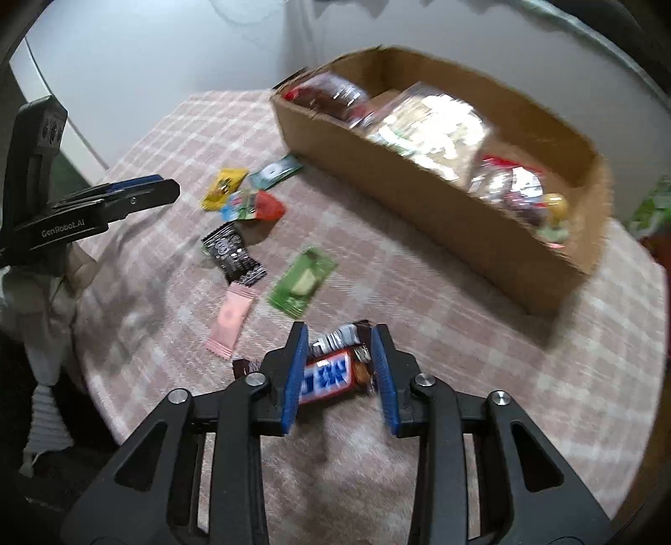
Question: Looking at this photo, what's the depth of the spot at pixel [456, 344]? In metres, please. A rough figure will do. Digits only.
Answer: 0.14

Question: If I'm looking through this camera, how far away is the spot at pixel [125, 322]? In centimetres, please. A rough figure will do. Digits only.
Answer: 16

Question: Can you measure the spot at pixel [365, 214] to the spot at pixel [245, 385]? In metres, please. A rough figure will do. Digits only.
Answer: 0.14

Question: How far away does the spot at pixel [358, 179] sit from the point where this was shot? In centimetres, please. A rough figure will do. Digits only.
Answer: 18

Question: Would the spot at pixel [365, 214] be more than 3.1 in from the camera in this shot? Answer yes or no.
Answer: Yes

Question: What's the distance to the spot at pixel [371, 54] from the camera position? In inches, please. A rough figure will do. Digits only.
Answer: 8

